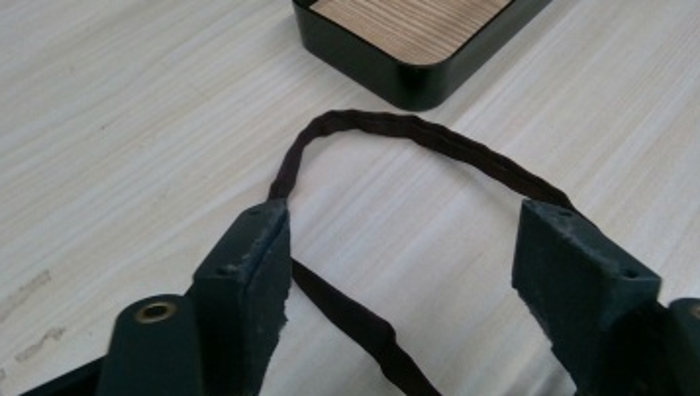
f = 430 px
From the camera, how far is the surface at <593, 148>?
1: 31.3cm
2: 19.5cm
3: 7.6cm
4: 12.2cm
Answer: 2
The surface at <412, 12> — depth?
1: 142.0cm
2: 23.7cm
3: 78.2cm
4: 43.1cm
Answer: 2
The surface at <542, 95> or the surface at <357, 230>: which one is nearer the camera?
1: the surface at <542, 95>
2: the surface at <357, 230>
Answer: 2
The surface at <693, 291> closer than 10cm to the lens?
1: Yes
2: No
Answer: 2
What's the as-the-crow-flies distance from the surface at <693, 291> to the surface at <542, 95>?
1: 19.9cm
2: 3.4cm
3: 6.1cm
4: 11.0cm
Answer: 4
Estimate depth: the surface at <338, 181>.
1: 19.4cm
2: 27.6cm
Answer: 1
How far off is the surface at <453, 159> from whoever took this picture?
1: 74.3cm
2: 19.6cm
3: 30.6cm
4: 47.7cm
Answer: 2
